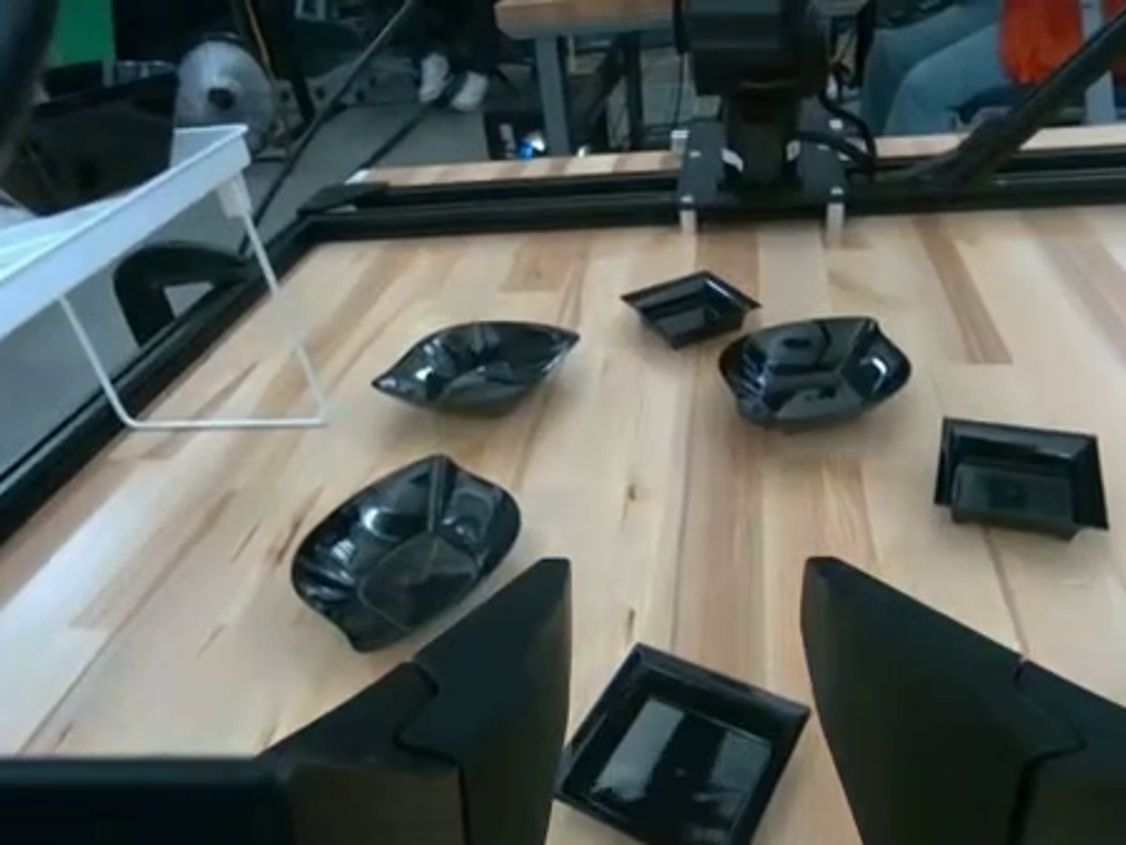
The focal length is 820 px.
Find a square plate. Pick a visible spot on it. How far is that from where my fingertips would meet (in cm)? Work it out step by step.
Where the fingertips would meet: pixel (692, 601), depth ≈ 11.0 cm
Square plate: pixel (685, 750), depth ≈ 25.2 cm
Ahead = object depth − fingertip depth = 25.2 − 11.0 = 14.2 cm
Right of the fingertips ≈ 1.1 cm
Down from the fingertips ≈ 7.2 cm
Total distance = √(ahead² + right² + down²) = √(14.2² + 1.1² + 7.2²) = 16.0 cm
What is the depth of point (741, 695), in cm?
26.0
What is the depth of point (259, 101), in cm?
361.5
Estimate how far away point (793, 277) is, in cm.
52.9
